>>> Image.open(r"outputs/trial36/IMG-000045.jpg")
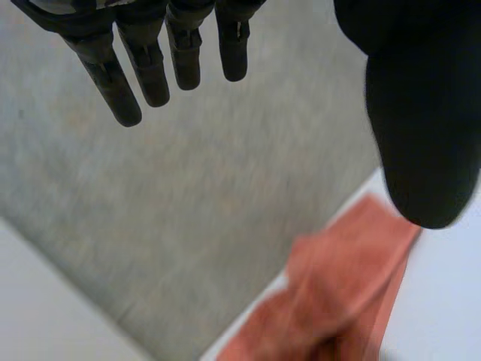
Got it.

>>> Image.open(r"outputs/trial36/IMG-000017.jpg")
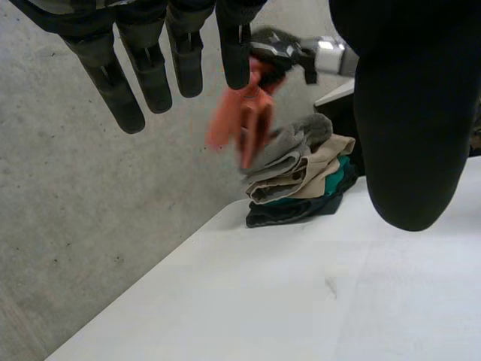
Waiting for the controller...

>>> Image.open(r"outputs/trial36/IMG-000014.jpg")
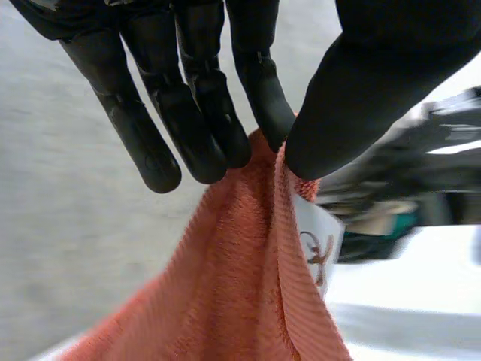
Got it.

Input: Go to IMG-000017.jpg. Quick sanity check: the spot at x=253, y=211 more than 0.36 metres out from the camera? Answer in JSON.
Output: {"value": true}
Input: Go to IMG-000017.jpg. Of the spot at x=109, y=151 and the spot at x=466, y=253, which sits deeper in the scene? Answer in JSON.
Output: {"value": "spot at x=109, y=151"}
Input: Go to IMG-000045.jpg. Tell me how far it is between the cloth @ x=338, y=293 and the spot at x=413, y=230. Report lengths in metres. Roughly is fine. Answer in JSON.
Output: {"value_m": 0.11}
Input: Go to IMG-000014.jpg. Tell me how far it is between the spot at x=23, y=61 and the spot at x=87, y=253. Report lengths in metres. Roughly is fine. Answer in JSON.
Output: {"value_m": 0.38}
